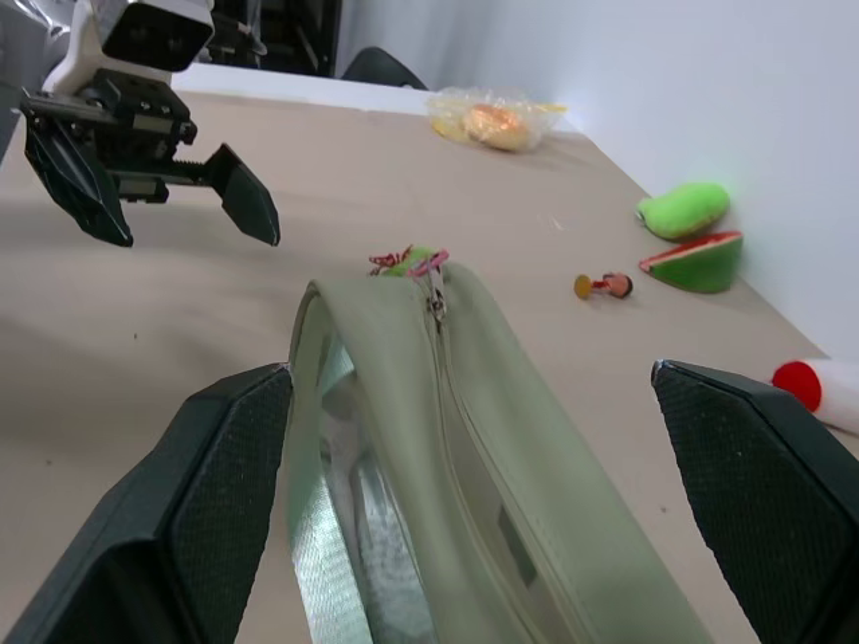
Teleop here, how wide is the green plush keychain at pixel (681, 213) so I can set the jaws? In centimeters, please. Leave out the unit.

5.9

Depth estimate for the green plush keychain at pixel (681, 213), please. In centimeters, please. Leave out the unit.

65.8

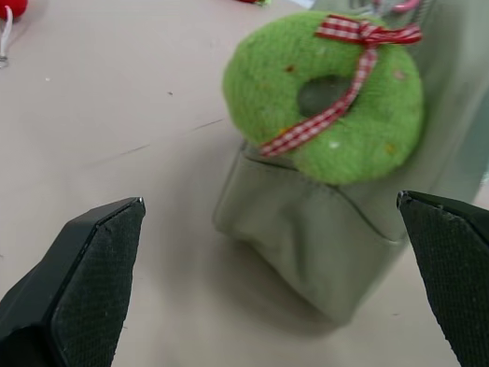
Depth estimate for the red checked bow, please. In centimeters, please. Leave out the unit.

12.3

